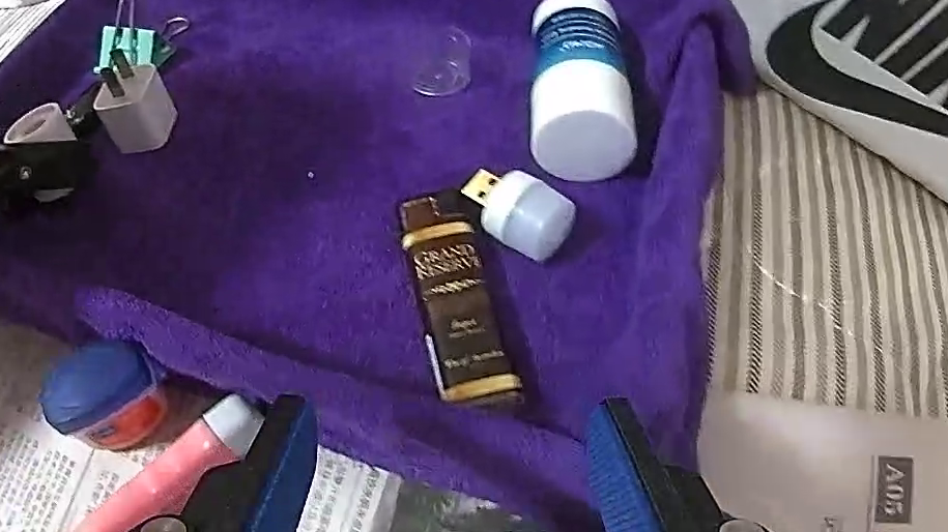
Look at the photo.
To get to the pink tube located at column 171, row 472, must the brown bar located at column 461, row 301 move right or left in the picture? Left
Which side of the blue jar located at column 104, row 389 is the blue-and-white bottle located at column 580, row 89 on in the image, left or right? Right
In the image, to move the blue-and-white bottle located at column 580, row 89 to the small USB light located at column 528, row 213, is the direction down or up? Down
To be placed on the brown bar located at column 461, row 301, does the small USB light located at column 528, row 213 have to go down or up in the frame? Down
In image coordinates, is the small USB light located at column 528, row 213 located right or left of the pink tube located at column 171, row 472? Right
